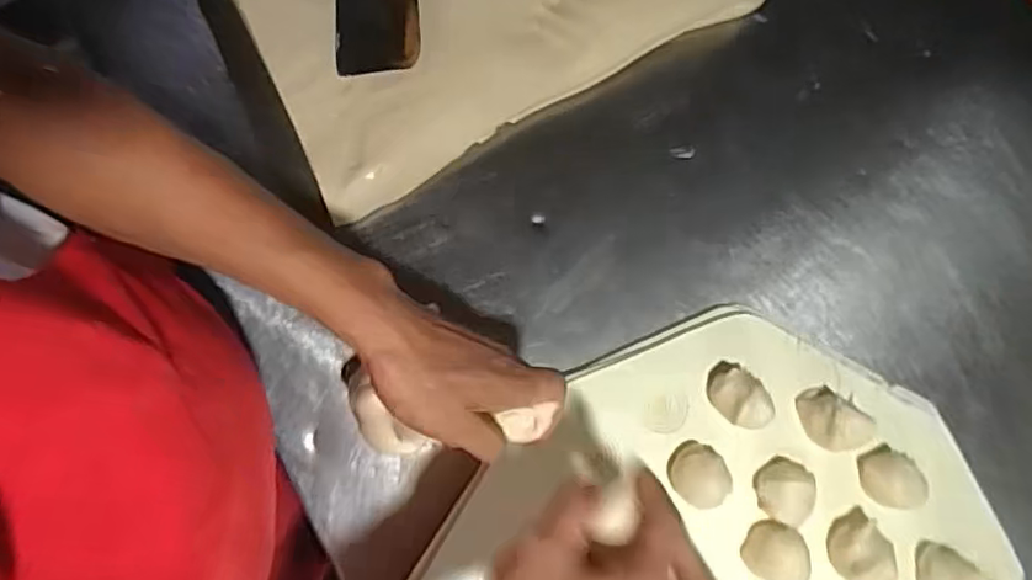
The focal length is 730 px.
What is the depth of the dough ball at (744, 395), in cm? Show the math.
Edges: (711, 370), (768, 423)
True size ≈ 6.4 cm
Size in pixels = √((768 − 711)² + (423 − 370)²) = 78 px
Distance = focal length × true size / size in pixels = 730 × 6.4 / 78 = 59.9 cm
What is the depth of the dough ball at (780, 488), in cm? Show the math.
Edges: (785, 457), (785, 525)
True size ≈ 5.4 cm
Size in pixels = 525 − 457 = 68 px
Distance = focal length × true size / size in pixels = 730 × 5.4 / 68 = 58.0 cm
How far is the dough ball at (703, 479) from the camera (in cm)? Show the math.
Edges: (697, 441), (697, 509)
True size ≈ 5.4 cm
Size in pixels = 509 − 441 = 68 px
Distance = focal length × true size / size in pixels = 730 × 5.4 / 68 = 58.0 cm
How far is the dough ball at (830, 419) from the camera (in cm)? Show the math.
Edges: (800, 393), (868, 447)
True size ≈ 6.9 cm
Size in pixels = √((868 − 800)² + (447 − 393)²) = 87 px
Distance = focal length × true size / size in pixels = 730 × 6.9 / 87 = 57.9 cm
